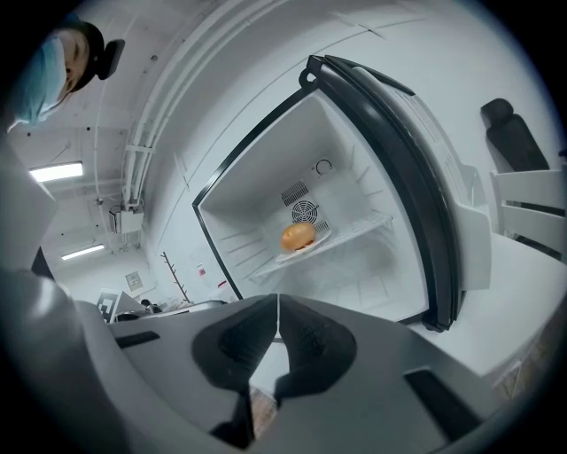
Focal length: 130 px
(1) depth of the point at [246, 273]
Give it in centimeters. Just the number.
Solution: 35.2
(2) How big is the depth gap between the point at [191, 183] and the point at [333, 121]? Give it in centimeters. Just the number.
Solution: 117.7
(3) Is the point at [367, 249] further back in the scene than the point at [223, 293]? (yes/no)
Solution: no
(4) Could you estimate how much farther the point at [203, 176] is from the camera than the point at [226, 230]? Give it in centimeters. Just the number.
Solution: 89.7
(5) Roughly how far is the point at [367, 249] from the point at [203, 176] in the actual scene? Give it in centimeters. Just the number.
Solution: 153.1
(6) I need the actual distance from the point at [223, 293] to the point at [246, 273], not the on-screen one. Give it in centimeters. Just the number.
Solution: 105.6
